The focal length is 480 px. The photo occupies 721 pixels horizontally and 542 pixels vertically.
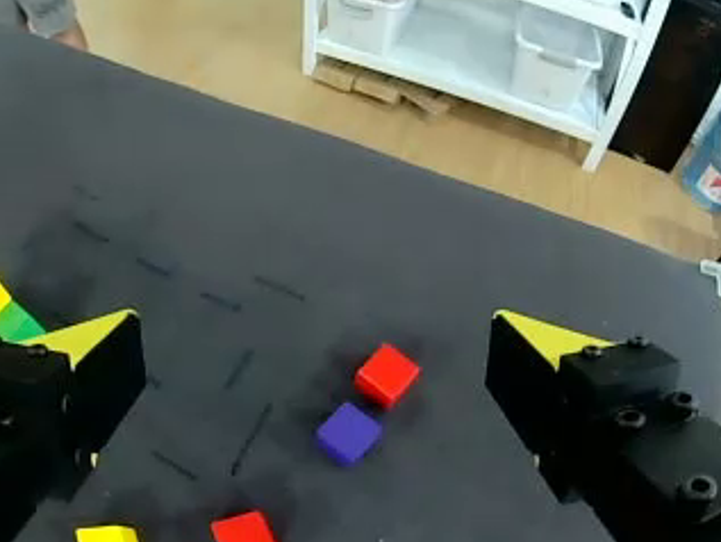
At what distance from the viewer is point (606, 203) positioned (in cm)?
143.8

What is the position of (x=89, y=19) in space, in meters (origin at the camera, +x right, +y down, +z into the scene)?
(-1.309, -1.135, 1.801)

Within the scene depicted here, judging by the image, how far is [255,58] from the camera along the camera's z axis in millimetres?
1721

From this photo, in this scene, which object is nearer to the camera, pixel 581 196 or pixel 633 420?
pixel 633 420

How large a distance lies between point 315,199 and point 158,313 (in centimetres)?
17.4

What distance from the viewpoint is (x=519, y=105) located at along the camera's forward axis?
1.462 m

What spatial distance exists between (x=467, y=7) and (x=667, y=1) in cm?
89.9

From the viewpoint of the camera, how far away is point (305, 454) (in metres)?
0.310

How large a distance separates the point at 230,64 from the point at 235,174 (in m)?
1.475

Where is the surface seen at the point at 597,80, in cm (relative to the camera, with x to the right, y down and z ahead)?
(90.4, -66.0, 154.9)

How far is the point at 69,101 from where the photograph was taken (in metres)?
0.478

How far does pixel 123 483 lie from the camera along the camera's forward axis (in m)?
0.278

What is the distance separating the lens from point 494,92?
1.470 metres

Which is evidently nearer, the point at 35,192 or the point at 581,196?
the point at 35,192

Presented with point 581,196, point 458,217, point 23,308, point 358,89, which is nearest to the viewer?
point 23,308

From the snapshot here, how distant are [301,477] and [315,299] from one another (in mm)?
140

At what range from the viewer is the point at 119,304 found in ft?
1.159

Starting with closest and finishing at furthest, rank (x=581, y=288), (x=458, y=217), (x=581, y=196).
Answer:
(x=581, y=288) < (x=458, y=217) < (x=581, y=196)

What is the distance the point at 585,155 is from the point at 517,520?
1.554 meters

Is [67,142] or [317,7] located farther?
[317,7]

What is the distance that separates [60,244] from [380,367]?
296mm

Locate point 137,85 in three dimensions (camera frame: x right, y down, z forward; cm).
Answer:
(-27.0, -21.3, 50.4)

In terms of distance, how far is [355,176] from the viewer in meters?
0.453
